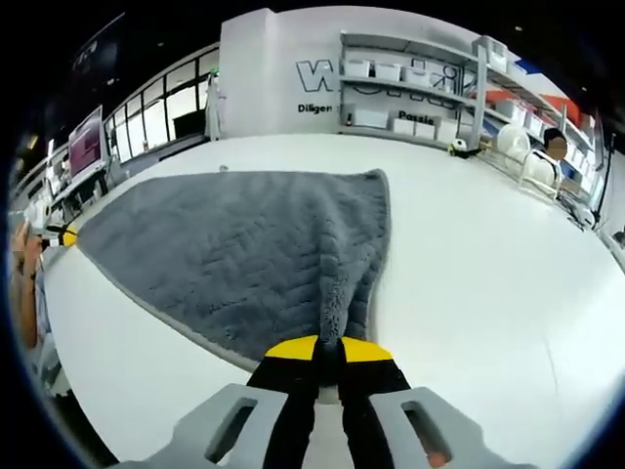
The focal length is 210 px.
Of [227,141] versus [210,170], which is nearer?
[210,170]

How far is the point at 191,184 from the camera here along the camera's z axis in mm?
356

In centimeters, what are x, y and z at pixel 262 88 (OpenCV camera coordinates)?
(-79.9, -200.8, 202.5)

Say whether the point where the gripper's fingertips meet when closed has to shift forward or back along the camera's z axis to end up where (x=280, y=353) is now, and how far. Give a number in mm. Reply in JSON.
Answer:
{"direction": "back", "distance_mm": 43}

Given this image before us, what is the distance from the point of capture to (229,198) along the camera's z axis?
11.32 inches

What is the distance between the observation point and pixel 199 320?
129 mm

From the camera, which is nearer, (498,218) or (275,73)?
(498,218)

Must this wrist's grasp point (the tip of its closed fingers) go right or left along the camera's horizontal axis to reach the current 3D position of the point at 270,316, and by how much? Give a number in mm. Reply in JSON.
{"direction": "left", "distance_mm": 49}

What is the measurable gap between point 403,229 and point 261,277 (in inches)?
6.64

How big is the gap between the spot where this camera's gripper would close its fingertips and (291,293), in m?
0.044

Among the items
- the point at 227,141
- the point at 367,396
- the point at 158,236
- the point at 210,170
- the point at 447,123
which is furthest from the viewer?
the point at 447,123

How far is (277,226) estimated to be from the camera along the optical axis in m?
0.221

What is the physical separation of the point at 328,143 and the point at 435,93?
5.648 feet

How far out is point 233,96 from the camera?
6.644 ft

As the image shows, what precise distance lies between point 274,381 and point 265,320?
7.1cm

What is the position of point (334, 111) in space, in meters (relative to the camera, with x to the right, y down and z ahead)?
(0.133, -1.673, 2.238)

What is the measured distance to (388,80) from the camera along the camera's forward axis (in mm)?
1478

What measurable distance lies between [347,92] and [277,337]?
108.53 inches

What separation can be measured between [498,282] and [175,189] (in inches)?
22.06

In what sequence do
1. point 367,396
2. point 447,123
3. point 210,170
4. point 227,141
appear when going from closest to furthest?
point 367,396
point 210,170
point 227,141
point 447,123

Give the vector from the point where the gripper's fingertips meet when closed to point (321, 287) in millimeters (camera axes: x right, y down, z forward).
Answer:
(-13, -23, 19)

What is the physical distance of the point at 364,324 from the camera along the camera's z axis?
5.09 inches

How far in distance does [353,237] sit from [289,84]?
279.5 centimetres

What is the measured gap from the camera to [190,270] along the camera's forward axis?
6.66 inches

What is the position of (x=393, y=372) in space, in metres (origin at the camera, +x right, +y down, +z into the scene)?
(0.029, 0.055, 0.071)

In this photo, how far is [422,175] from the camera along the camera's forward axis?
426mm

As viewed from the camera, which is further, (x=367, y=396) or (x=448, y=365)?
(x=448, y=365)
